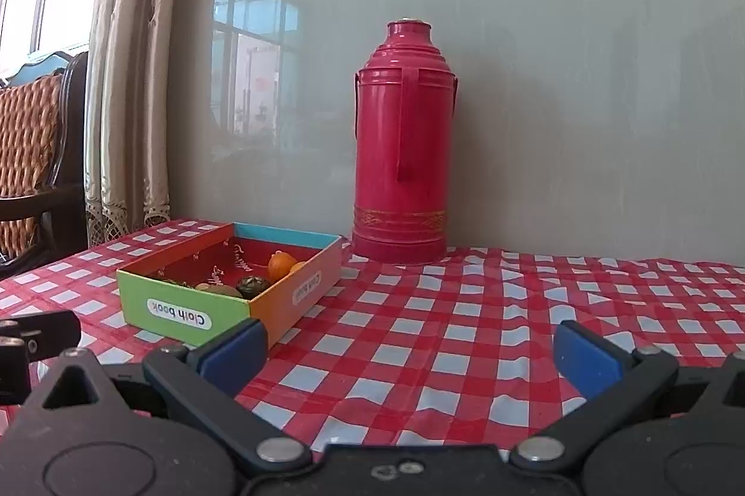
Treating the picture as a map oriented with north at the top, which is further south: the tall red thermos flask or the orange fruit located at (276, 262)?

the orange fruit

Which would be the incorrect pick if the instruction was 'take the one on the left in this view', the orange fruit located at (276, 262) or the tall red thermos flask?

the tall red thermos flask

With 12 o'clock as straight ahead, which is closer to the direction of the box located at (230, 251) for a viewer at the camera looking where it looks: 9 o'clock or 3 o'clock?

9 o'clock

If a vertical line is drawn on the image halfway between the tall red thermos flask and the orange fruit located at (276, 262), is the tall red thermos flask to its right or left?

right

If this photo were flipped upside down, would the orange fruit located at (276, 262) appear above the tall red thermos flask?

yes

